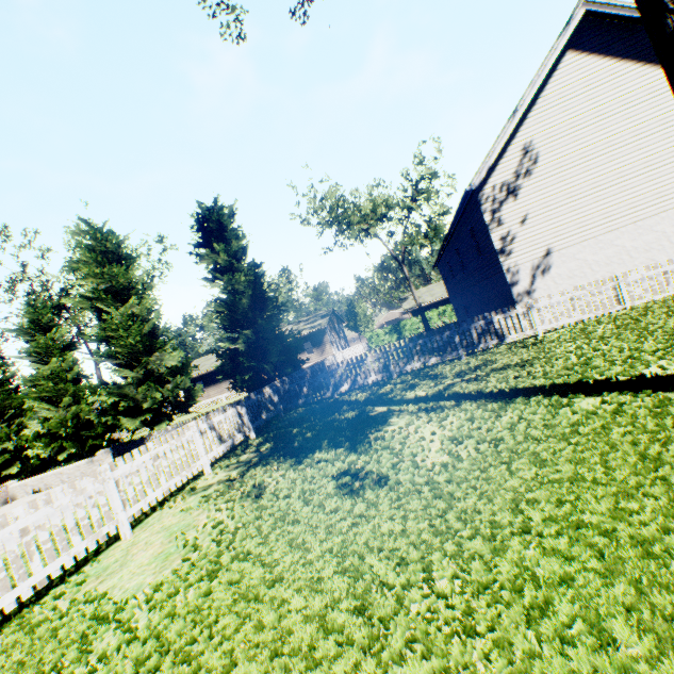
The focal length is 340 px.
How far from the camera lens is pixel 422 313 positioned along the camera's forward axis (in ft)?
115

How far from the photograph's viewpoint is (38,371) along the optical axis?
1935cm

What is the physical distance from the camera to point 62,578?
551 centimetres

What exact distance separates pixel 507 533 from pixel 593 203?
1392 cm

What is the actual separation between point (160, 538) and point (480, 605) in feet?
18.1

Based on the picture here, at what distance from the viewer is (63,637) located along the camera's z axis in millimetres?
3869

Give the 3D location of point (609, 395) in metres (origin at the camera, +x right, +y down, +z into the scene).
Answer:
(3.98, 0.86, 4.99)

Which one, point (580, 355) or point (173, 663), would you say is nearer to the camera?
point (173, 663)

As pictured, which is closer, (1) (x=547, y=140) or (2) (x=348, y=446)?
(2) (x=348, y=446)

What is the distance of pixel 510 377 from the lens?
7948 mm

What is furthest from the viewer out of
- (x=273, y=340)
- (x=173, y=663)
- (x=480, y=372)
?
(x=273, y=340)

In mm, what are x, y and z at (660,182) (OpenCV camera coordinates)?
(11328, -5404, 11962)

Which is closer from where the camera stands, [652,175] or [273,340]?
[652,175]

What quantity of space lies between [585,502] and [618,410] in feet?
6.94

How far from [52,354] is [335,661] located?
81.6ft

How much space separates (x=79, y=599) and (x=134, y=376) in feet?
53.5

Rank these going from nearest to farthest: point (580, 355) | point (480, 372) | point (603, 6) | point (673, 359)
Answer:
1. point (673, 359)
2. point (580, 355)
3. point (480, 372)
4. point (603, 6)

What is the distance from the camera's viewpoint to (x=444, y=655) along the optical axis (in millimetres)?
2141

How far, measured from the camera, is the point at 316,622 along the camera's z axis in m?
2.78

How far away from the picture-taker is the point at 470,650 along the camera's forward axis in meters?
2.13

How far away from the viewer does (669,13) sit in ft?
12.6

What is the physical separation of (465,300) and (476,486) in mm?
21856

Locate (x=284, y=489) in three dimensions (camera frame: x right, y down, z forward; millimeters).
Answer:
(-898, 2614, 5841)
